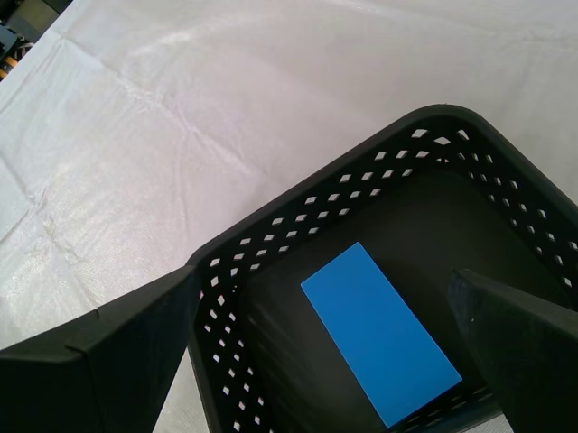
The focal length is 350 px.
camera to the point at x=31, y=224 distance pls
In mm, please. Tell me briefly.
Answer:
376 millimeters.
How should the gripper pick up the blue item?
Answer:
Grip it across its narrower sides and lift straight up, clear of the rim.
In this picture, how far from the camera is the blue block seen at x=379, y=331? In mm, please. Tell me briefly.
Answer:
Estimated at 178 millimeters.
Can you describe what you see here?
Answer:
A black basket with perforated sides sits on a wrinkled, whitish sheet, with a plain blue rectangular block lying inside it. Two dark gripper fingers reach in from the left and right edges of the view. A few small, unclear items are visible in the top left corner.
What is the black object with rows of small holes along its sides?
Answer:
A plastic basket or bin
